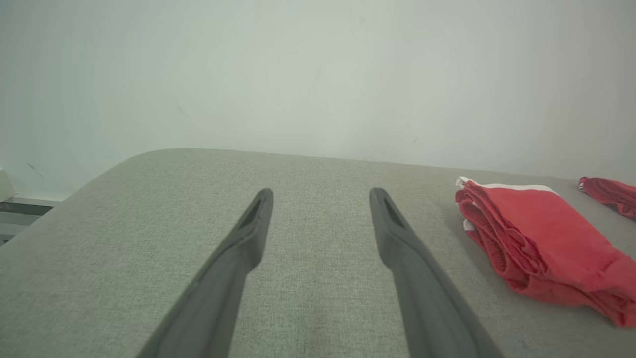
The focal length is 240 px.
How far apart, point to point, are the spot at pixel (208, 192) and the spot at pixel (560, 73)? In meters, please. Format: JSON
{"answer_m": 0.776}
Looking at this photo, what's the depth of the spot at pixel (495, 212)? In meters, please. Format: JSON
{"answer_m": 0.229}
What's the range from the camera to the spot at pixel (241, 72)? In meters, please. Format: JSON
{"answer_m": 0.513}
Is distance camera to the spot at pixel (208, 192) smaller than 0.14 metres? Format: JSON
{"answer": false}
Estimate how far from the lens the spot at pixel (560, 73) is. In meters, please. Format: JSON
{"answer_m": 0.532}
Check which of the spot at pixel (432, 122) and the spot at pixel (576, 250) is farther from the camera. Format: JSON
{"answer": "spot at pixel (432, 122)"}
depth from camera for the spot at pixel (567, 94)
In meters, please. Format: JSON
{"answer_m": 0.555}
